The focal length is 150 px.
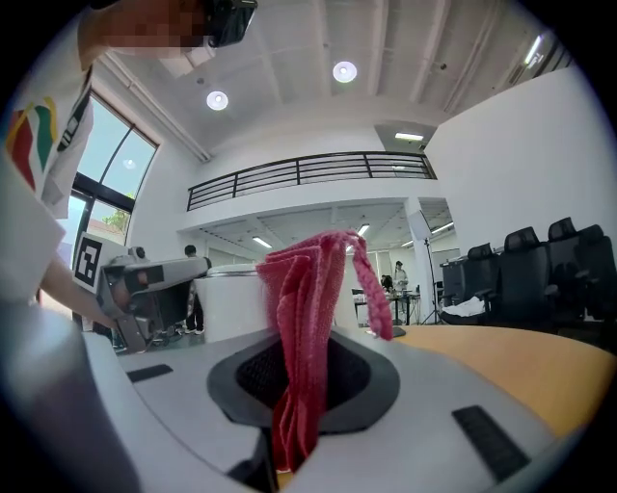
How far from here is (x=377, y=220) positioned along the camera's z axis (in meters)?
4.04

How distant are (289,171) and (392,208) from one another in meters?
2.65

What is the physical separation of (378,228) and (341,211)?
2.07 m

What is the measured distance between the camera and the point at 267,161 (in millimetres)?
3213

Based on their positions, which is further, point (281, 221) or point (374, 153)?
point (281, 221)

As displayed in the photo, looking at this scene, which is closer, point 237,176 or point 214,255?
point 237,176

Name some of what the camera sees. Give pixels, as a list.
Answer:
- cloth (303, 317)
- kettle (237, 302)

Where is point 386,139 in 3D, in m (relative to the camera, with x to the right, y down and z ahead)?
(2.846, -4.080, 4.007)

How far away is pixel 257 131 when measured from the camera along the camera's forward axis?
3.40m

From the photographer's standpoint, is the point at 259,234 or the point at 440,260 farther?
the point at 259,234

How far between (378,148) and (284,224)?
3.21 m

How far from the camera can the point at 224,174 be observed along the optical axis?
3.35 metres

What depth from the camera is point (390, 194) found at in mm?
2449

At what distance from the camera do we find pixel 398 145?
4.18 meters

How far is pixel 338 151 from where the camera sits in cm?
303.4

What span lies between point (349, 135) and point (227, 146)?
138.21 inches

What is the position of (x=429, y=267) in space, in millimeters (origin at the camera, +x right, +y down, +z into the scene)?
(2191, 231, 2135)

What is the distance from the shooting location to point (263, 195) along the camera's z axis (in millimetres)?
2791
